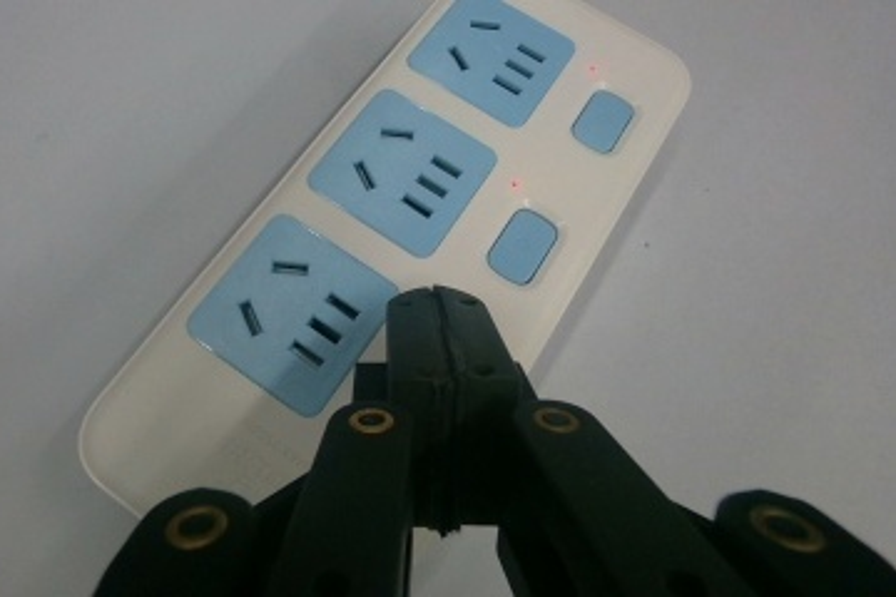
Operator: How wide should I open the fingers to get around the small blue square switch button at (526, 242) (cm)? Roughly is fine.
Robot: Somewhere near 1 cm.
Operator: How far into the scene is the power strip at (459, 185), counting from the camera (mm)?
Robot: About 128 mm.
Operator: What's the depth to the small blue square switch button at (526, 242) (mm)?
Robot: Somewhere near 126 mm.
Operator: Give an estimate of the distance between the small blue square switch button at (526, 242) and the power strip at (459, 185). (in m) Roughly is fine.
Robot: Close to 0.02 m.
